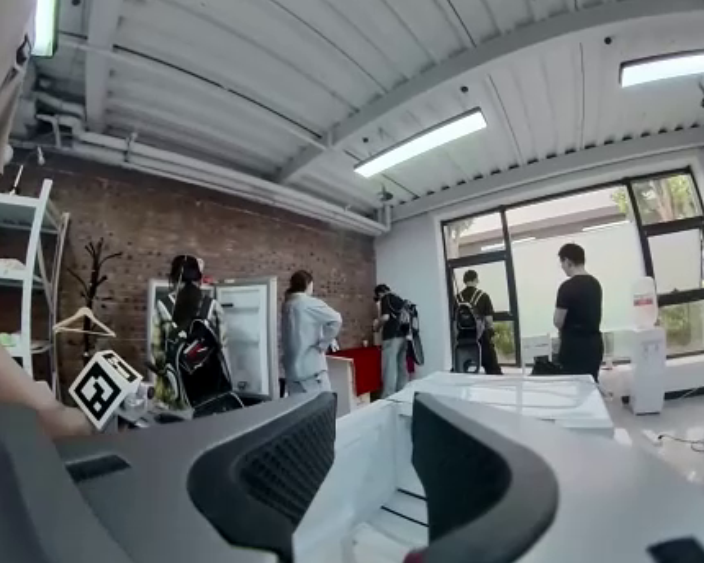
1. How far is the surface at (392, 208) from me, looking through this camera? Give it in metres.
3.944
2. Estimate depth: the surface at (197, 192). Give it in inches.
90.7
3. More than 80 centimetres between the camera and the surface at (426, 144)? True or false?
True.
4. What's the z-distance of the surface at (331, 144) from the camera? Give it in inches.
82.3
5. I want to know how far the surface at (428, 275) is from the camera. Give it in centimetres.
359.2
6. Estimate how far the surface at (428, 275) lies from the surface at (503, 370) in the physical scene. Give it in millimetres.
1704
